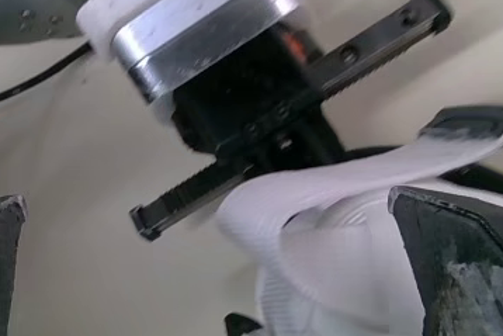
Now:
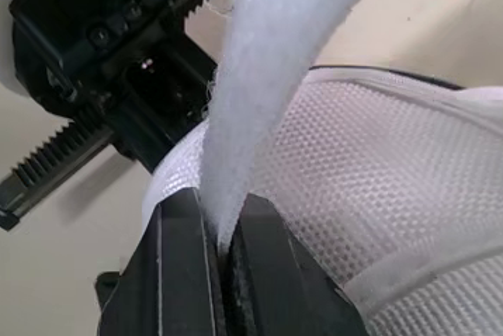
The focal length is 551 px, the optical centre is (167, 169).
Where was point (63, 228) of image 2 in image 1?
[189, 236]
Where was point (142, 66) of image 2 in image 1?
[281, 147]
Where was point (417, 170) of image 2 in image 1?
hidden
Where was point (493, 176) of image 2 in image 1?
out of view
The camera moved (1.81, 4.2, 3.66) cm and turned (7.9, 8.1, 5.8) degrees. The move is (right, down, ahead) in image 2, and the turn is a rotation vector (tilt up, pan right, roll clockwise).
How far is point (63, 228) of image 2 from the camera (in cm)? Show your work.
Match in image 1: (189, 236)
Lens distortion: small
Corrected for the turn = (189, 236) rotated by (-7.9, -8.1, -5.8) degrees = (121, 317)
Parallax in y = 317 − 228 = 89 px
Pixels from centre = 317 − 169 = 148 px
Depth = (focal length × move down − pixels from centre × move ahead) ÷ parallax = (551 × 4.2 − 148 × 3.66) ÷ 89 = (2314.2 − 541.68) ÷ 89 = 1772.52 ÷ 89 = 19.9 cm
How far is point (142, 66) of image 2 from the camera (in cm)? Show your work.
Match in image 1: (281, 147)
Lens distortion: small
Corrected for the turn = (281, 147) rotated by (-7.9, -8.1, -5.8) degrees = (203, 216)
Parallax in y = 216 − 66 = 150 px
Pixels from centre = 216 − 169 = 47 px
Depth = (focal length × move down − pixels from centre × move ahead) ÷ parallax = (551 × 4.2 − 47 × 3.66) ÷ 150 = (2314.2 − 172.02) ÷ 150 = 2142.18 ÷ 150 = 14.3 cm
